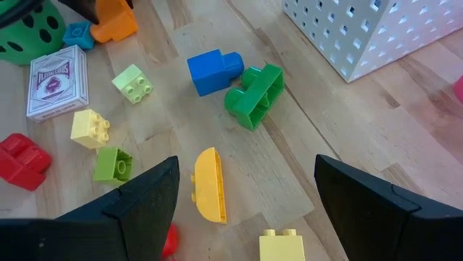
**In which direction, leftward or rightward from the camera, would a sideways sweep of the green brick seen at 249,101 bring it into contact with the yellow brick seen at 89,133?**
leftward

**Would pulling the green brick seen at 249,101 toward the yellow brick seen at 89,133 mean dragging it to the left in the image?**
yes

